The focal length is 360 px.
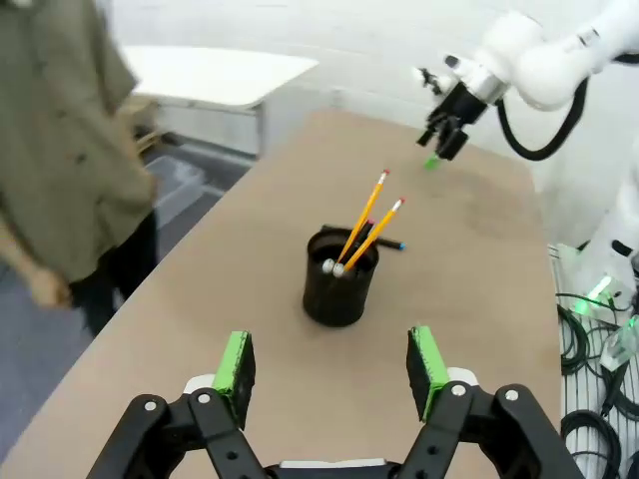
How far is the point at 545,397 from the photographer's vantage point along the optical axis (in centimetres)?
37.4

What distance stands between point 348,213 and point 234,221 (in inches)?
7.50

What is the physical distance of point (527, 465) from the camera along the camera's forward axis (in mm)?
72

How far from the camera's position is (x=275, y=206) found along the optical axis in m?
0.604

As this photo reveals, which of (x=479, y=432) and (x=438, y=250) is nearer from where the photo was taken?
(x=479, y=432)

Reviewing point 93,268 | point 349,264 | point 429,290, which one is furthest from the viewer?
point 93,268

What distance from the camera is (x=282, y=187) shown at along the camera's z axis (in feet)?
2.119

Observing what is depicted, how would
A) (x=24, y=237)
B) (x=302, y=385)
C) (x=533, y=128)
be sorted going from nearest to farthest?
(x=302, y=385) < (x=24, y=237) < (x=533, y=128)

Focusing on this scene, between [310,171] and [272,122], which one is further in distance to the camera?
[272,122]

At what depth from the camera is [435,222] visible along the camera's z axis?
1.994 feet

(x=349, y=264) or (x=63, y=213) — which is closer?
(x=349, y=264)

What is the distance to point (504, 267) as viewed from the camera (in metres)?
0.539

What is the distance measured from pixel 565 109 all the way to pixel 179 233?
7.247 feet

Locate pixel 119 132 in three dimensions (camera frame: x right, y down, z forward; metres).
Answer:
(-0.410, -0.228, 0.649)

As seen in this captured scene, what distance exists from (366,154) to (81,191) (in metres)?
0.593

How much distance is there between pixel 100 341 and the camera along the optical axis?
386 millimetres

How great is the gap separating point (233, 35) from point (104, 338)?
198.2 cm

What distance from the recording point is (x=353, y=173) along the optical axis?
27.42 inches

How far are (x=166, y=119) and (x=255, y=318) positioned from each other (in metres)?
2.793

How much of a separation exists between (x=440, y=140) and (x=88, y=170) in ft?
2.158

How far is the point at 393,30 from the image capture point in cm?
151.7

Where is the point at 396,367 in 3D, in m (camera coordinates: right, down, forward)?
(0.093, 0.148, 0.404)

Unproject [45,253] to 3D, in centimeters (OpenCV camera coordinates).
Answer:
(-54.3, 2.3, 58.0)
